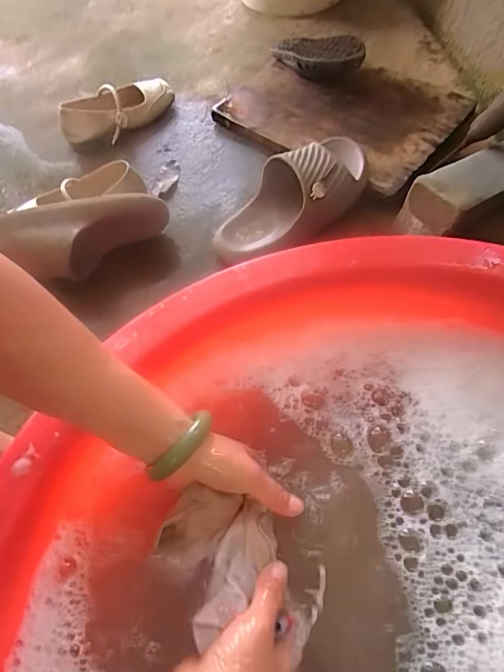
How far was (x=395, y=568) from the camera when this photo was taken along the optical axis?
14.26 inches

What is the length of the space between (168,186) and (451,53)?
601 millimetres

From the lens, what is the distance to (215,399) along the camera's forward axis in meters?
0.436

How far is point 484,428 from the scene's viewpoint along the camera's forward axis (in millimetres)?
408

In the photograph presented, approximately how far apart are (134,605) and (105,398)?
0.554ft

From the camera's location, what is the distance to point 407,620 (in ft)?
1.134

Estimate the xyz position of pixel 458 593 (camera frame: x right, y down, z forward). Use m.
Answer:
(0.161, 0.201, 0.348)

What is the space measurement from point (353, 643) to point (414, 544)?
0.089 meters

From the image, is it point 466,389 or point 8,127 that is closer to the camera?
point 466,389

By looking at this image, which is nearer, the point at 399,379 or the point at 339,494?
the point at 339,494

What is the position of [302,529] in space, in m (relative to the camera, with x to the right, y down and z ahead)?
(0.043, 0.163, 0.376)

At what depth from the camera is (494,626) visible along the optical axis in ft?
1.093

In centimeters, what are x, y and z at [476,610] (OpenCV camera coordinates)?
(17.1, 20.9, 34.0)

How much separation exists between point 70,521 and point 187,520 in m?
0.099

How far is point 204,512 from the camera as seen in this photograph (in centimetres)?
39.0

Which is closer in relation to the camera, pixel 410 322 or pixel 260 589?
pixel 260 589

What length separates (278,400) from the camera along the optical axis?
1.413 feet

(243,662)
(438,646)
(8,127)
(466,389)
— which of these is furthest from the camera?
(8,127)

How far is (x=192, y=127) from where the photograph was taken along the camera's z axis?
83.7cm

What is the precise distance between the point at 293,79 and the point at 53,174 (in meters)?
0.450

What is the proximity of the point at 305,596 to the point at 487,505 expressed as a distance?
17.0cm

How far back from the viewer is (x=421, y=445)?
40.4 centimetres

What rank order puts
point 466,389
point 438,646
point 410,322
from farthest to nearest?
point 410,322 > point 466,389 > point 438,646
